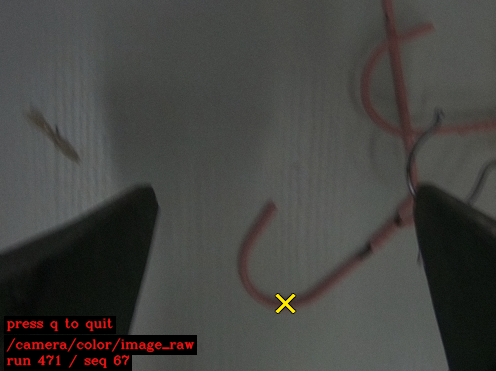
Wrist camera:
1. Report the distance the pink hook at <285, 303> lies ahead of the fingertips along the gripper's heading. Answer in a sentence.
The gripper's remaining advance to be level with the pink hook at <285, 303> is 0.006 meters.
